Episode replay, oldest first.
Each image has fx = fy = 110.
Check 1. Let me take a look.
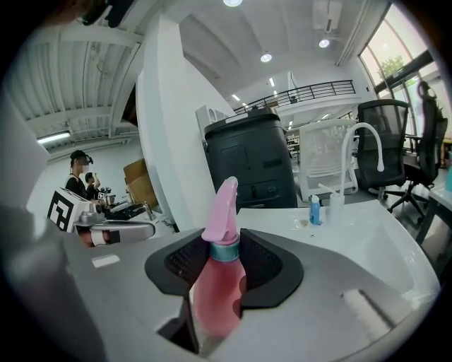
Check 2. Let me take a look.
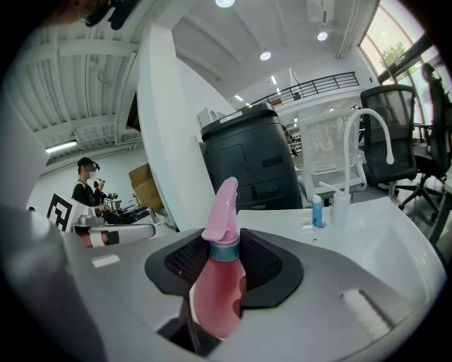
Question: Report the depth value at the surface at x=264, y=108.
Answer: 482 mm.

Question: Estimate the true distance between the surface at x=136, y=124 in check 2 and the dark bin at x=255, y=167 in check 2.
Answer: 3063 mm.

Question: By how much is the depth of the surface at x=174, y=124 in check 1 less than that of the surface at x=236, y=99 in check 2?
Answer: 4587 mm.

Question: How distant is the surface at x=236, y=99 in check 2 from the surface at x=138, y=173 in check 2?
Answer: 5976 mm.

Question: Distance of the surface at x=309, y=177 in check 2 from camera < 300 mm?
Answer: No.

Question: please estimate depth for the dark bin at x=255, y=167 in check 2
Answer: 607 mm.

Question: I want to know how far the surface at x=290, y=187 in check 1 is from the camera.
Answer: 634 mm.

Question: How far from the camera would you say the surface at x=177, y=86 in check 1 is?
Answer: 494 mm.

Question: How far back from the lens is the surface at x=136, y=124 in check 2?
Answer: 2008 mm.

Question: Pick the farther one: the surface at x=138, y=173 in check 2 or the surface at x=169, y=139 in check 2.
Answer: The surface at x=138, y=173 in check 2.

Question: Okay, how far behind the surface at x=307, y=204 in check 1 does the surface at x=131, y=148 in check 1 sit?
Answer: 2160 mm.

